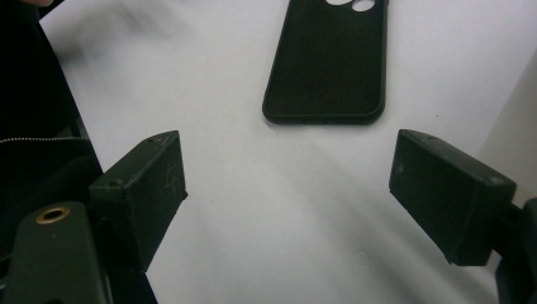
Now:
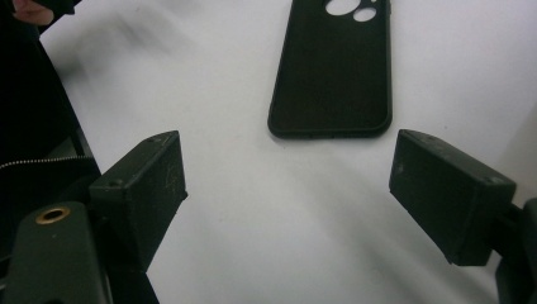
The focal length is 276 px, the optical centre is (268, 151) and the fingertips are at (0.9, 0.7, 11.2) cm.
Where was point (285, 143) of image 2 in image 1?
[279, 128]
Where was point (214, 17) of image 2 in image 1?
[214, 4]
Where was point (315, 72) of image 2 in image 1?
[312, 60]
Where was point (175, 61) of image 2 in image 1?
[174, 47]
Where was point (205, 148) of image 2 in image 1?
[201, 132]
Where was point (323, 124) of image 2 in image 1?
[317, 110]
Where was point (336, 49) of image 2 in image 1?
[333, 37]
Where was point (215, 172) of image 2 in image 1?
[210, 157]
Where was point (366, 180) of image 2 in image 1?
[359, 166]
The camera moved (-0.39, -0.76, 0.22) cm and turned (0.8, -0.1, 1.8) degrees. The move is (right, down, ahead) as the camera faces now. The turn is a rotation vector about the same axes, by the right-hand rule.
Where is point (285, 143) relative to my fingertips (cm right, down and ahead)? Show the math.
In image 1: (279, 128)
Lens distortion: small
Without the rotation = (279, 128) rotated by (-0.8, 0.1, -1.8) degrees = (279, 132)
Parallax in y = 132 - 143 = -11 px
Pixels from centre = 132 - 151 = -19 px
Depth = (focal length * move down - pixels from centre * move ahead) / parallax = (276 * (-0.76) - (-19) * 0.22) / (-11) = (-209.76 - (-4.18)) / (-11) = -205.58 / (-11) = 18.7 cm
Right of the camera = (x - centre x) * depth / focal length = (285 - 268) * 18.7 / 276 = 1.2 cm
Down from the camera = (y - centre y) * depth / focal length = (143 - 151) * 18.7 / 276 = -0.5 cm
Offset = (right, down, depth) - fingertips = (1.2, -0.5, 18.7) - (0.9, 0.7, 11.2) = (0.3, -1.2, 7.5) cm
Is that point where the fingertips would close? no
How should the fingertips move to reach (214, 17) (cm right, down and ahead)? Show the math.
In image 1: (214, 4)
Lens distortion: small
Without the rotation = (214, 4) rotated by (-0.8, 0.1, -1.8) degrees = (210, 11)
Parallax in y = 11 - 17 = -6 px, too small to triangulate
Estimated depth: about 29.2 cm
Right of the camera = (x - centre x) * depth / focal length = (214 - 268) * 29.2 / 276 = -5.7 cm
Down from the camera = (y - centre y) * depth / focal length = (17 - 151) * 29.2 / 276 = -14.2 cm
Offset = (right, down, depth) - fingertips = (-5.7, -14.2, 29.2) - (0.9, 0.7, 11.2) = (-6.6, -14.9, 18.0) cm
Is that point where the fingertips would close? no
